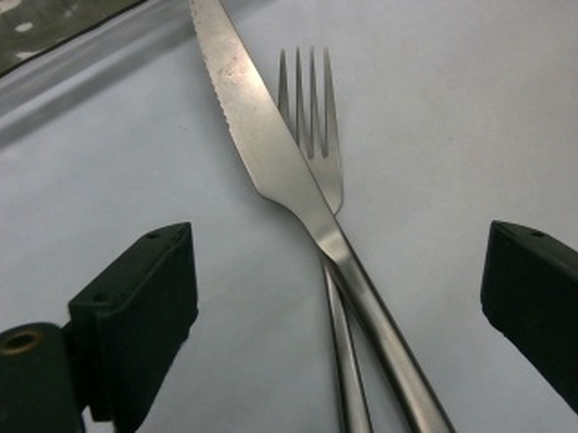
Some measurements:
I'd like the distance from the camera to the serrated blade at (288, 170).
Estimated at 0.141 m.
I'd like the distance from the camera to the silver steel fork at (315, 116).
Estimated at 0.161 m.
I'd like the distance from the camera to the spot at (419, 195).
Estimated at 0.157 m.
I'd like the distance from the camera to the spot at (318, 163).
Estimated at 0.156 m.
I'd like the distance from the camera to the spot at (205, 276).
Estimated at 0.144 m.
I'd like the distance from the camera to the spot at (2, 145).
Estimated at 0.148 m.
